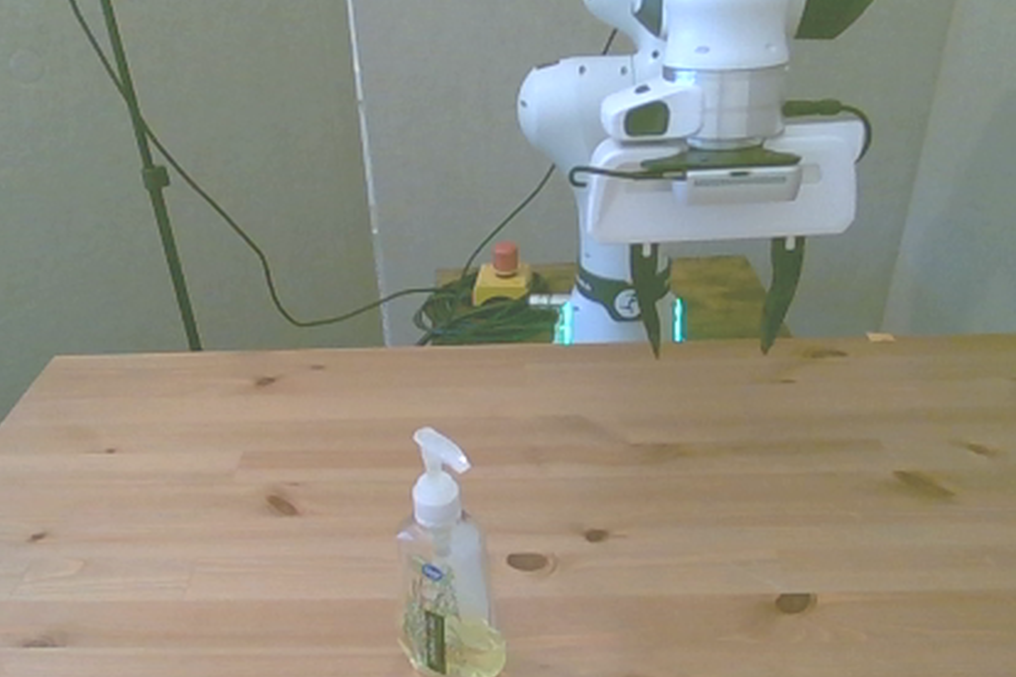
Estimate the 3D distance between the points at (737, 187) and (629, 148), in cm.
8.6
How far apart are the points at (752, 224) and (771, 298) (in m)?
0.07
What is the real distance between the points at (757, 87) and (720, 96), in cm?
2.5
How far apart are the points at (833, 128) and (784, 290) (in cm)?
12.2
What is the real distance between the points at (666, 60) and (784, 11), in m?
0.08
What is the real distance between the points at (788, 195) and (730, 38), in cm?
12.6
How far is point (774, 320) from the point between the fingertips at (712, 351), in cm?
5.4
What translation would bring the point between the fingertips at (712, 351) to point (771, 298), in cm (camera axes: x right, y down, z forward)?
3.7, -3.9, -3.4
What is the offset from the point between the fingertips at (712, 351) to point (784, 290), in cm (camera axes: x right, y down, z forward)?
4.6, -4.5, -3.7
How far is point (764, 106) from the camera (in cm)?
65.3
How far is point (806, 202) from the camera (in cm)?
70.2
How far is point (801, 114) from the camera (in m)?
0.69
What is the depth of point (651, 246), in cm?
72.8
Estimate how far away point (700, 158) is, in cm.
68.3
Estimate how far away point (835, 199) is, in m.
0.70
